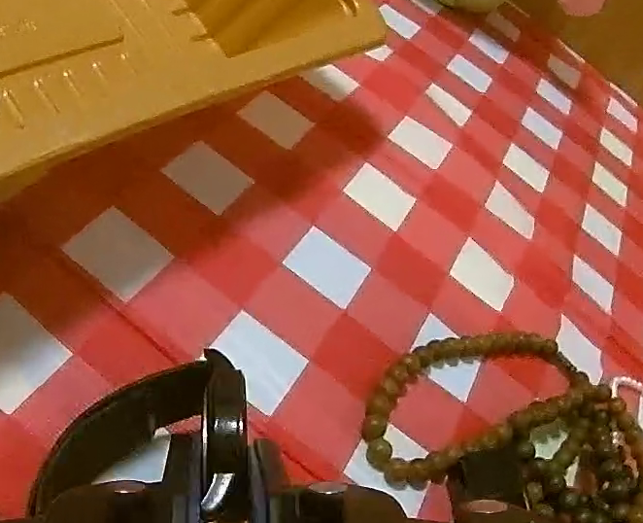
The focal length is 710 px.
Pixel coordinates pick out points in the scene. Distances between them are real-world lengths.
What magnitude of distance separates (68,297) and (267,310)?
65 mm

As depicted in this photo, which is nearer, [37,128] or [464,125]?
[37,128]

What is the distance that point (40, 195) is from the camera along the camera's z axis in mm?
222

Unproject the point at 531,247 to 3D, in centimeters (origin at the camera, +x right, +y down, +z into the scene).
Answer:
(9.9, -0.7, 33.2)

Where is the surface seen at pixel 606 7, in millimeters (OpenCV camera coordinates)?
(227, -197, 516)

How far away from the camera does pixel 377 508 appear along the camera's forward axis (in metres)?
0.091

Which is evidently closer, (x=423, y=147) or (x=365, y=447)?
(x=365, y=447)

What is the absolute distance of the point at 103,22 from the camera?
28.6 centimetres

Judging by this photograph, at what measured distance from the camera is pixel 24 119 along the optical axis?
0.776 ft

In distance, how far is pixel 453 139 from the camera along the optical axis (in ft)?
1.180

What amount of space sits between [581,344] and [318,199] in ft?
0.434

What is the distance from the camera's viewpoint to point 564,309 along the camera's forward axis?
316 millimetres

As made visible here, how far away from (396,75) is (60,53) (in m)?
0.182

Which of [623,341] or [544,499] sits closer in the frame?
[544,499]

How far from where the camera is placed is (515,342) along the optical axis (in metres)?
0.280

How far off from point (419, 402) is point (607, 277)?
16.3 cm

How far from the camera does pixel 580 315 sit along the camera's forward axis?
1.048 ft
